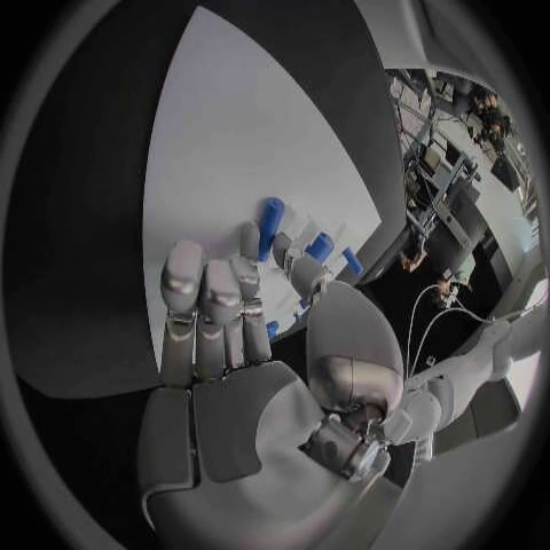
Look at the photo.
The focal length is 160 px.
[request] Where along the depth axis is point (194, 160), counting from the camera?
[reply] Its depth is about 73 millimeters.
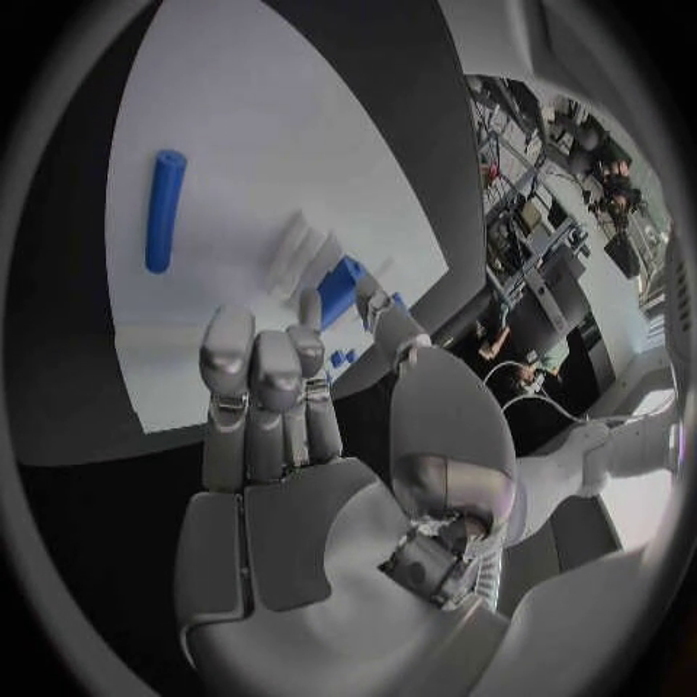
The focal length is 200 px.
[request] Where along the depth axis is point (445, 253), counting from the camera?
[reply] Its depth is about 244 millimeters.
